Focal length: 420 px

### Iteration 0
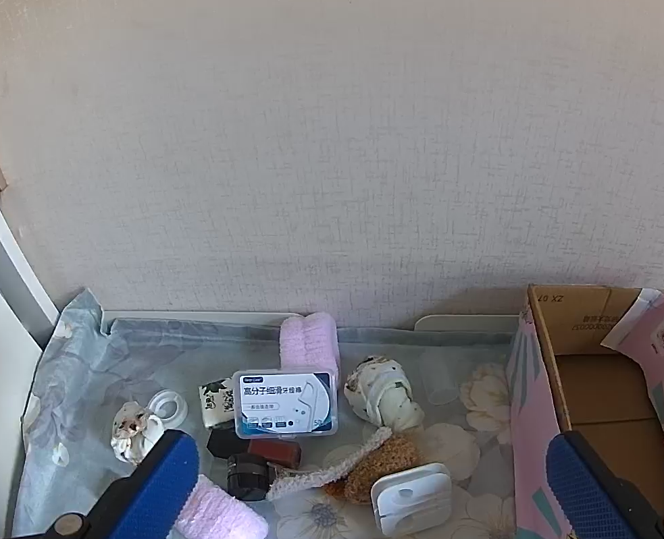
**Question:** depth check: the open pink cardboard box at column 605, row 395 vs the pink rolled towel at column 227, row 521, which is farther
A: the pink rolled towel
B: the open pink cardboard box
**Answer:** B

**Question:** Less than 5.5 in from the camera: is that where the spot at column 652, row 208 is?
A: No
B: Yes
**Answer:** A


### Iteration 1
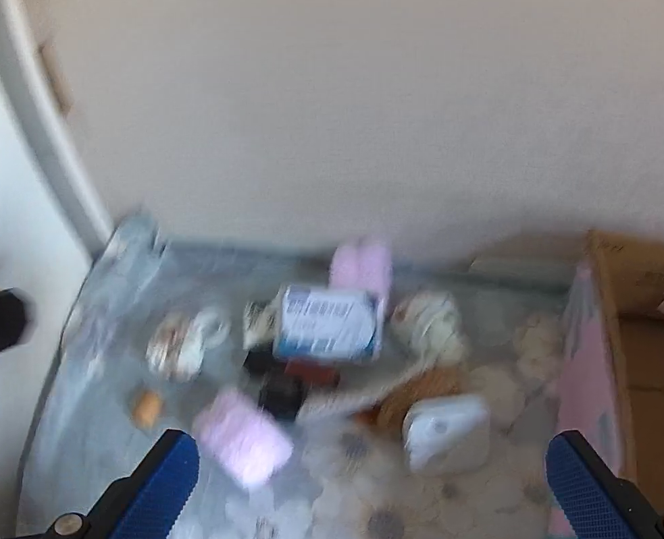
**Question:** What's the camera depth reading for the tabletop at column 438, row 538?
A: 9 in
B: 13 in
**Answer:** A

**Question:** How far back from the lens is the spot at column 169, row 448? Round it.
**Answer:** 4 in

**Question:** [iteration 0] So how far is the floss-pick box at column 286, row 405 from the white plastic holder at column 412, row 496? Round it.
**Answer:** 5 in

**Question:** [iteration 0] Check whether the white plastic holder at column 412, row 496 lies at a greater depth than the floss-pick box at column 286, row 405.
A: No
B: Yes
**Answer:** A


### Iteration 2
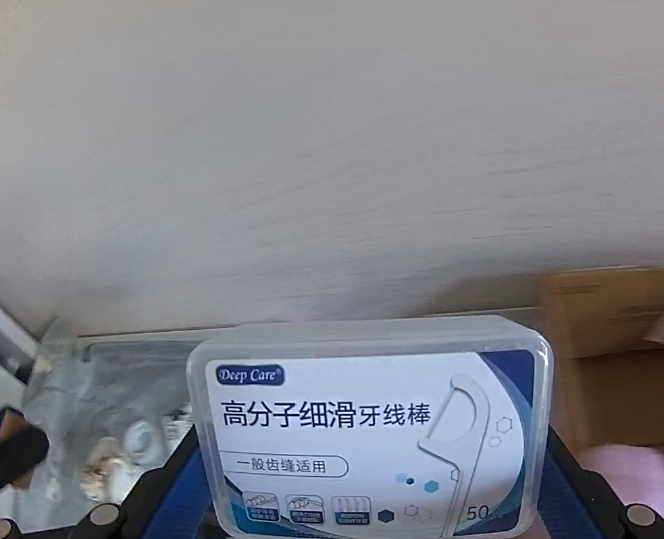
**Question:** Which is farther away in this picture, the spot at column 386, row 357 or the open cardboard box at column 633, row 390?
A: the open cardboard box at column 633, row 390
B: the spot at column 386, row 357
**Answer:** A

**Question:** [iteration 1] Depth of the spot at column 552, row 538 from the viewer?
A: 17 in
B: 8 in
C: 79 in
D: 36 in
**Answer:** B

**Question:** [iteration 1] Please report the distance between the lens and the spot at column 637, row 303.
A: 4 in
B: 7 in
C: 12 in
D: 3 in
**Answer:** C

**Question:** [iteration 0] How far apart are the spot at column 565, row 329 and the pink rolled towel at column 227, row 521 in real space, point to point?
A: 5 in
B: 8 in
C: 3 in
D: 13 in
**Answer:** D

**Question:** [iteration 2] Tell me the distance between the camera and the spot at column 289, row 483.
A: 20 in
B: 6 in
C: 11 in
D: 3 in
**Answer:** D

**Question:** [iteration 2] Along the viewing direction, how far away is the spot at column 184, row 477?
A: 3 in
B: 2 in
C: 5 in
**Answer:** A

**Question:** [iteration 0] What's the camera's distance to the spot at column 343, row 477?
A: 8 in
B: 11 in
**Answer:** B

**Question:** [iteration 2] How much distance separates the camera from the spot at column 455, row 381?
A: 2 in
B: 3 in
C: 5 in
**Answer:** B

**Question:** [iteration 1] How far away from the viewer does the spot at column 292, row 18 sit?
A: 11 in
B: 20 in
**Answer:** A

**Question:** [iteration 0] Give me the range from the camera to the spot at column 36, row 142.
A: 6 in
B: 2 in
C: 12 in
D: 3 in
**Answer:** C

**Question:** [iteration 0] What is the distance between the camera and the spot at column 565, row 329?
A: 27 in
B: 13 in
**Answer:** B

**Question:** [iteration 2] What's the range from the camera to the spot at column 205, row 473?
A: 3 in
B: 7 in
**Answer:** A

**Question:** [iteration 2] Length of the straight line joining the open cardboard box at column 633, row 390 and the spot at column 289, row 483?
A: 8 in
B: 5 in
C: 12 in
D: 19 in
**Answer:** C

